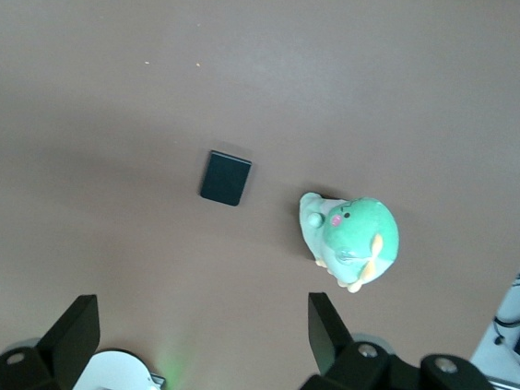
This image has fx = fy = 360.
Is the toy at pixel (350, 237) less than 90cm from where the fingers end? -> yes
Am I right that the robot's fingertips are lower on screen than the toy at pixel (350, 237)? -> yes
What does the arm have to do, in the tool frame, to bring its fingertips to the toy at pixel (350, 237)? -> 17.8cm to the right, 6.6cm down, 30.3cm forward
